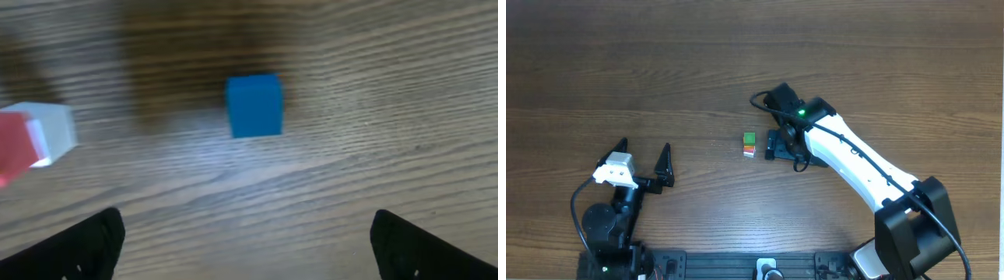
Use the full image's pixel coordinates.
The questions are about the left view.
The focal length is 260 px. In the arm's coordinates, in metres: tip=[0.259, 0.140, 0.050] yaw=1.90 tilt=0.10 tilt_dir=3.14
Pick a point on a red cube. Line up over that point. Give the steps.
Red cube: pixel (14, 148)
Going straight down, the gripper lands at: (246, 149)
Offset right in the image ≈ -0.105 m
Offset up in the image ≈ 0.017 m
Image right, in the arm's axes = (cos(yaw), sin(yaw)) = (cos(1.90), sin(1.90)) = (-0.323, 0.946)
Image up, in the arm's axes = (-sin(yaw), cos(yaw)) = (-0.946, -0.323)
Move = offset right × image right + offset up × image up = -0.105 × (-0.323, 0.946) + 0.017 × (-0.946, -0.323) = (0.018, -0.105) m
Goal = tip + move = (0.259, 0.140) + (0.018, -0.105) = (0.277, 0.035) m
Length of the move = √(0.018² + (-0.105)²) = 0.107 m
Lined up already (within 0.02 m)? 0.107 ≥ 0.02, so no
